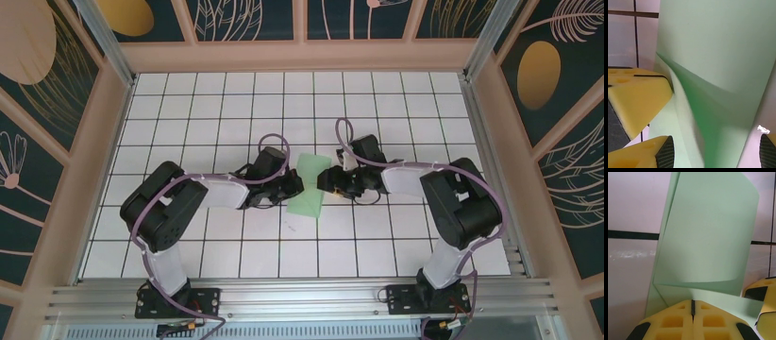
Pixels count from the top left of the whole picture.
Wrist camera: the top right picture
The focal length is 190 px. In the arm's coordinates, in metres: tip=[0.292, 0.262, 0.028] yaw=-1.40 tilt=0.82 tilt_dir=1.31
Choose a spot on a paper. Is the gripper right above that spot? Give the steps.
Paper: pixel (728, 27)
Spot straight below the gripper: (739, 132)
Gap right in the picture ≈ -0.004 m
Gap up in the picture ≈ 0.057 m
Picture right, in the arm's axes = (cos(yaw), sin(yaw)) = (cos(-1.40), sin(-1.40)) = (0.170, -0.985)
Picture up, in the arm's axes = (-sin(yaw), cos(yaw)) = (0.985, 0.170)
Move = gap right * picture right + gap up * picture up = -0.004 * (0.170, -0.985) + 0.057 * (0.985, 0.170) = (0.055, 0.014) m
New position = tip + move = (0.292, 0.262) + (0.055, 0.014) = (0.347, 0.276) m
Length of the move = sqrt(0.055^2 + 0.014^2) = 0.057 m
Lined up (within 0.02 m)? 0.057 >= 0.02, so no
